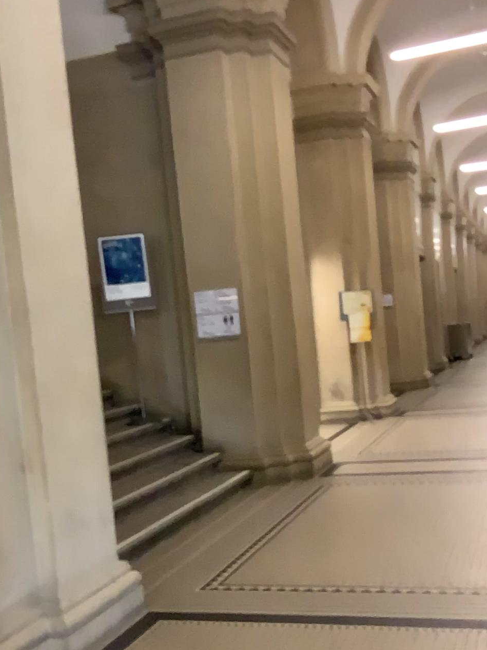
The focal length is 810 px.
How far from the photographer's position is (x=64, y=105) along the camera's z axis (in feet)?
13.7

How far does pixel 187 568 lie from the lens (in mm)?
4770

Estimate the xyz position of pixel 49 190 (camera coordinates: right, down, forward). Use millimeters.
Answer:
(-929, -640, 3977)

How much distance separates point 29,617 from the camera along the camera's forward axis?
11.6 ft

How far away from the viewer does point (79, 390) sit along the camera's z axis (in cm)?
401

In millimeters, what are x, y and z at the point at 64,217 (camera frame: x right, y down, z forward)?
(-870, -520, 4034)

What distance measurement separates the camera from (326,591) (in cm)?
420

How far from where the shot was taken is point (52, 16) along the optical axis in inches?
163

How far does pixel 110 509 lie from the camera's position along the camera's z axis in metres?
4.25

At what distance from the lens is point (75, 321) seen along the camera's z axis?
13.2ft

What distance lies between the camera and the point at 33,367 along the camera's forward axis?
3818 millimetres
